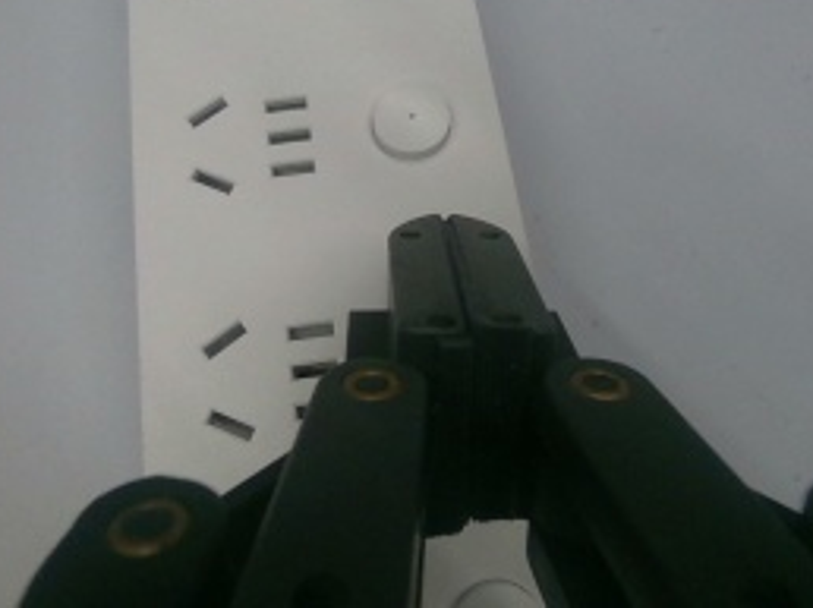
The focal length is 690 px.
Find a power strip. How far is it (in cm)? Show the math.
Position in the image: (319, 124)
Edge pixels: (137, 173), (505, 159)
Span in pixels = √((505 - 137)² + (173 - 159)²) = 368 px
Real span ≈ 6.5 cm
Depth = focal length · real span / span in pixels = 690 · 6.5 / 368 = 12.2 cm
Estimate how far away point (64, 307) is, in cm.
14.3
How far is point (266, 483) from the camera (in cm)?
6.6
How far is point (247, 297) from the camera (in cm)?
11.2
